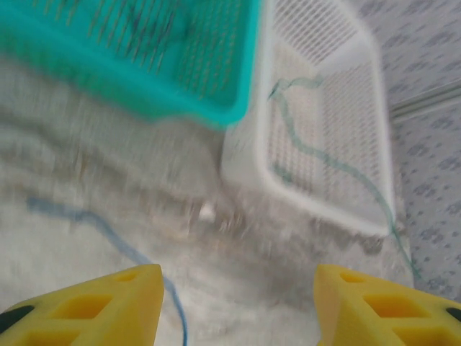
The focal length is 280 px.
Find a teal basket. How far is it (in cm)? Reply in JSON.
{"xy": [160, 58], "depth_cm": 31.1}
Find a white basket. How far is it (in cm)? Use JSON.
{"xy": [311, 37], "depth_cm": 47.3}
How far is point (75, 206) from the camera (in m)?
0.230
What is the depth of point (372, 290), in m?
0.072
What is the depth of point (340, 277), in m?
0.078
